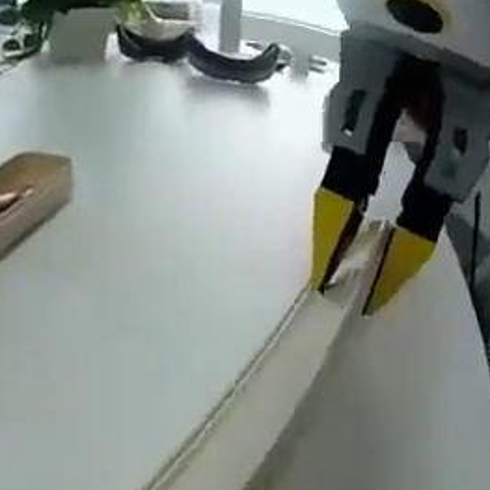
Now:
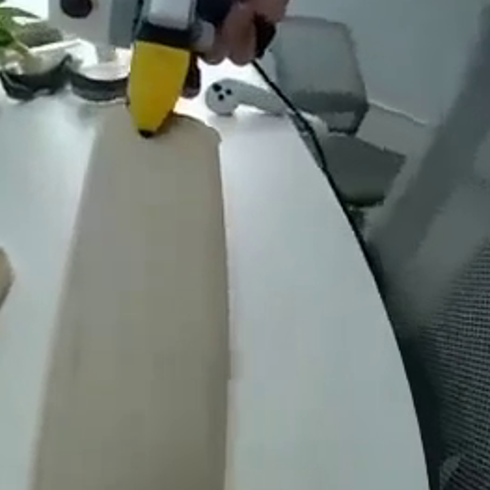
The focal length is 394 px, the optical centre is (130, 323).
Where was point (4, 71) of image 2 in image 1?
[123, 27]
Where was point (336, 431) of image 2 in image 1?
out of view
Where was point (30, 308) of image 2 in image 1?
[79, 232]
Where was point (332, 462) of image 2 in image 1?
out of view
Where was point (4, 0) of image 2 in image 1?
out of view
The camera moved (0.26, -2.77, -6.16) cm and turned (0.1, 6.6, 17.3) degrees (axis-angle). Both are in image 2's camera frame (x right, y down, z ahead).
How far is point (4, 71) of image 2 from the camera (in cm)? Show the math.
Same point in image 1: (123, 27)
Lens distortion: too large to triangulate
Depth by eye ≈ 74.6 cm
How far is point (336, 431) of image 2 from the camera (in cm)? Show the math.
Same point in image 1: out of view, so can't triangulate
Depth by eye ≈ 19.6 cm
